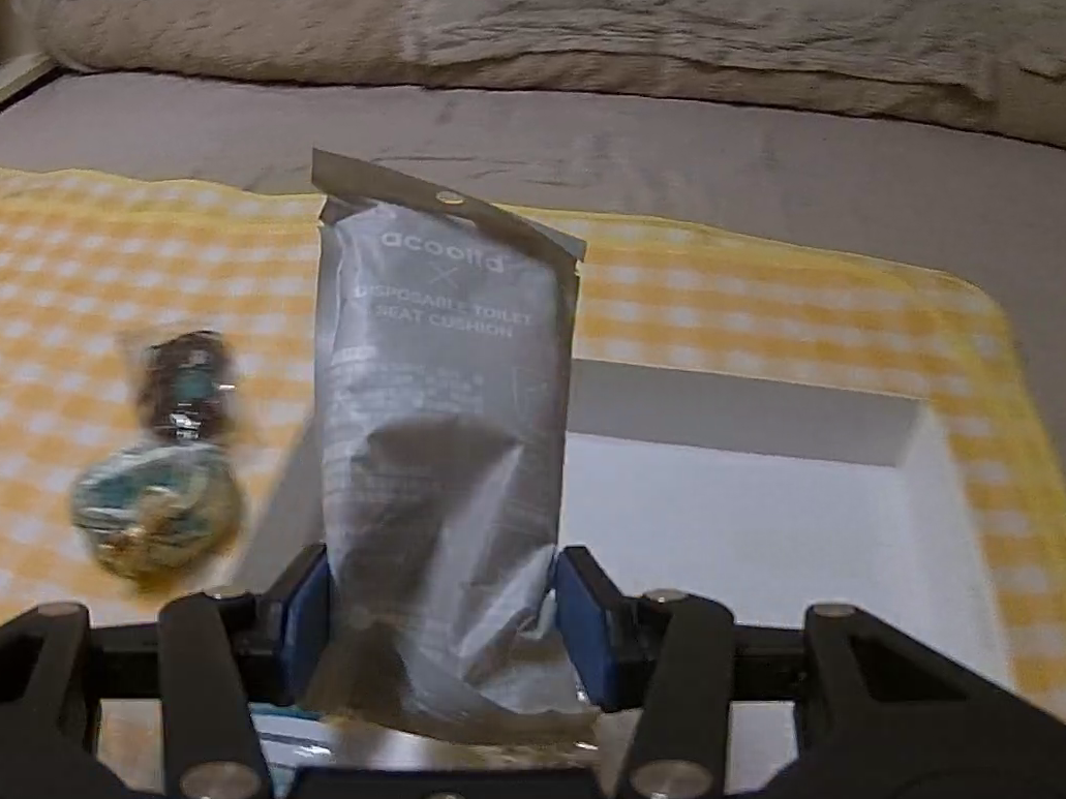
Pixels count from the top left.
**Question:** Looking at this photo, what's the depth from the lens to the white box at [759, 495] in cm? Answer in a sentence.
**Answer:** The white box at [759, 495] lies at roughly 38 cm from the camera.

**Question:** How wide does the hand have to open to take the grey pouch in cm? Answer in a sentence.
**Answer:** A grasp on the grey pouch requires a jaw opening of about 4 cm.

